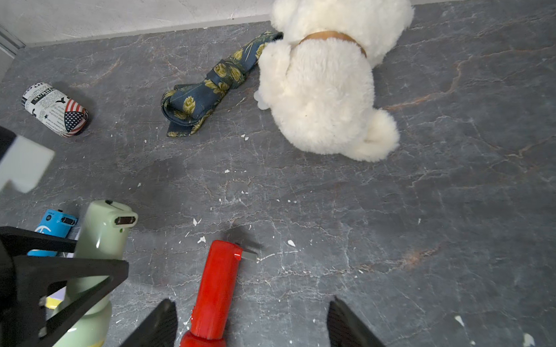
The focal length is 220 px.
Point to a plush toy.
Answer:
[326,86]

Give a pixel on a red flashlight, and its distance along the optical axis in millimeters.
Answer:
[217, 290], 216 millimeters

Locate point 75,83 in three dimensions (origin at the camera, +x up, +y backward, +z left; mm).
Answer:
(168, -408, 403)

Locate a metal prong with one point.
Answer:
(248, 255)

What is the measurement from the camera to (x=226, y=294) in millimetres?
219

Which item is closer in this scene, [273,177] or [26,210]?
[273,177]

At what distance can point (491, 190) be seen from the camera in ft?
0.818

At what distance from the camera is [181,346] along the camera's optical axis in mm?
198

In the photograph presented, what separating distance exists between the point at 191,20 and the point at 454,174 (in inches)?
19.10

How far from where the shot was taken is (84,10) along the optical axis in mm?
432

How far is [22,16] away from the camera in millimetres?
453

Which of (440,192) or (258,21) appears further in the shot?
(258,21)

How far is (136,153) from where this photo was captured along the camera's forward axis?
32.7 cm

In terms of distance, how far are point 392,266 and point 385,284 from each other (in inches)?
0.72

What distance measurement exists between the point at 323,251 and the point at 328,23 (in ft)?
0.717

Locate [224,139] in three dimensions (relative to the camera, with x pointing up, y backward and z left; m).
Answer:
(0.045, -0.314, 0.078)

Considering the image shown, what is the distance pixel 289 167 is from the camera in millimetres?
286

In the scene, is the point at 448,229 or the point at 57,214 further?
the point at 57,214

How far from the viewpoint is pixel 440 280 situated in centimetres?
22.6

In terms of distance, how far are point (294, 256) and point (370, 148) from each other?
13.9 centimetres
